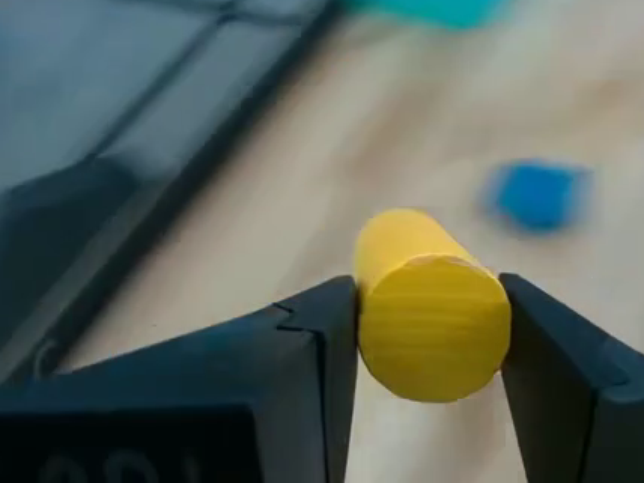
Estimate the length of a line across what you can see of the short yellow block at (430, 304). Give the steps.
Actual size ≈ 2.7 cm
Opposite edges: (359, 309), (508, 300)
Apparent size = sqrt((508 - 359)^2 + (309 - 300)^2) = 149 px
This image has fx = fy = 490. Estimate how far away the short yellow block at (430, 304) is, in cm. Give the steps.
Distance from the camera = focal length * actual size / apparent size = 490 * 2.7 / 149 = 8.9 cm
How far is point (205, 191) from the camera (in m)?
0.328
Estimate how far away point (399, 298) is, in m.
0.088
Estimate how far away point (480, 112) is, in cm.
30.9
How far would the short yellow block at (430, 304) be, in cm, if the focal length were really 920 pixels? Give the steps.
Distance from the camera = focal length * actual size / apparent size = 920 * 2.7 / 149 = 16.7 cm
